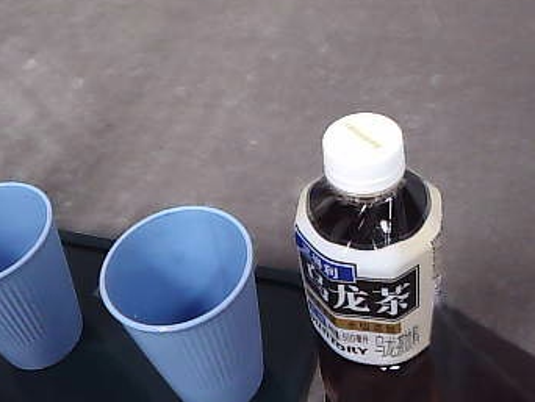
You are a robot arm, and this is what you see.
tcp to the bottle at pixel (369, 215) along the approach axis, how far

14.2 cm ahead.

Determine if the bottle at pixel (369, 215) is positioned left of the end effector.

no

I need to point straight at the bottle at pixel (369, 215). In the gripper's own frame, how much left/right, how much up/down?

You'd move 6.1 cm to the right and 4.5 cm down.

